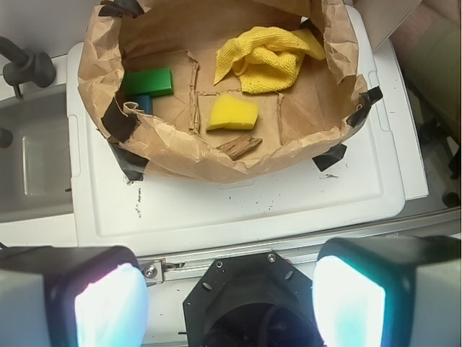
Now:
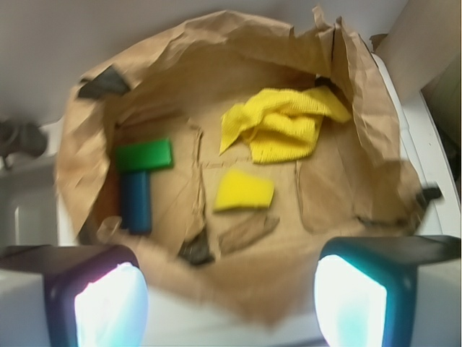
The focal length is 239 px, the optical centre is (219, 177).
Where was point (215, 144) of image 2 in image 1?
[210, 76]
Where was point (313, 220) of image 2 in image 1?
[290, 142]
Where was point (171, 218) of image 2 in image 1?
hidden
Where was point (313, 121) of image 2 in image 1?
[294, 57]
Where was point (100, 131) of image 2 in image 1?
[117, 46]
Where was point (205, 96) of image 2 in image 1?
[203, 33]
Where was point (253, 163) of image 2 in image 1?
[243, 92]
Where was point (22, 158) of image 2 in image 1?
[32, 87]
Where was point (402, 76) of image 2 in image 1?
[374, 27]
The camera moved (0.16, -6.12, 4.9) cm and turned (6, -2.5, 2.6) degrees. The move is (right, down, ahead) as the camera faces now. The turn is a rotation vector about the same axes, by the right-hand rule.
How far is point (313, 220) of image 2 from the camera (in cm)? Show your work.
In image 1: (290, 142)
Lens distortion: small
Corrected for the turn = (290, 142) rotated by (-6, 2.5, -2.6) degrees = (300, 164)
Disparity in y = 164 - 220 = -56 px
Pixels from centre = 164 - 177 = -13 px
Depth = (focal length · move down - pixels from centre · move ahead) / disparity = (239 · (-6.12) - (-13) · 4.9) / (-56) = (-1462.68 - (-63.7)) / (-56) = -1398.98 / (-56) = 25.0 cm
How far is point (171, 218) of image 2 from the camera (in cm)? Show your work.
In image 1: hidden, so can't triangulate
Estimated depth ≈ 25.8 cm
